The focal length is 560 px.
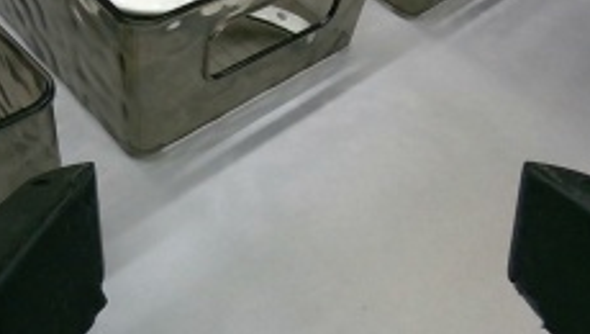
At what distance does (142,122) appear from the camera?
0.226 meters

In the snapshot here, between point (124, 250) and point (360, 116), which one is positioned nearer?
point (124, 250)

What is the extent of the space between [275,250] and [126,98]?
85 mm

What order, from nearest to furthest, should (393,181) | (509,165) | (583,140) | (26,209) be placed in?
(26,209) → (393,181) → (509,165) → (583,140)

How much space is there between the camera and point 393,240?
9.65 inches

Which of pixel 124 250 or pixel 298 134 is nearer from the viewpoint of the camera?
pixel 124 250

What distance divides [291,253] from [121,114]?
0.296 ft

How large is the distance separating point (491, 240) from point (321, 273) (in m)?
0.082

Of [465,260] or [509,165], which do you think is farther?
[509,165]

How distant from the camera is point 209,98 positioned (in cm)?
24.7

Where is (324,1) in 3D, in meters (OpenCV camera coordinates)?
(0.015, -0.089, 0.298)

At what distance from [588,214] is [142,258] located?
0.170m

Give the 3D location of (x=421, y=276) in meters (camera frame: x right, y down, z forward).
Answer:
(0.052, 0.045, 0.236)

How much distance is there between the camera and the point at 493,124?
0.998 feet

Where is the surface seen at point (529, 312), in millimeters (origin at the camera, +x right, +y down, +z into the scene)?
(96, 60, 236)

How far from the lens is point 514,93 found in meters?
0.324

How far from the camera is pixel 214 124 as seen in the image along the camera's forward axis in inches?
10.45

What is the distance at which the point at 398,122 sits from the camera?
0.954 feet

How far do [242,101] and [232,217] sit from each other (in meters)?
0.063

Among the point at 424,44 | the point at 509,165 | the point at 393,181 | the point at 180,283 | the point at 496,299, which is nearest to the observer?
the point at 180,283

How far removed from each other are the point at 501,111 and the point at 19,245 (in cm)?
28.7

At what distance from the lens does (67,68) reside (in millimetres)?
244

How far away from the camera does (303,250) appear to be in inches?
9.15
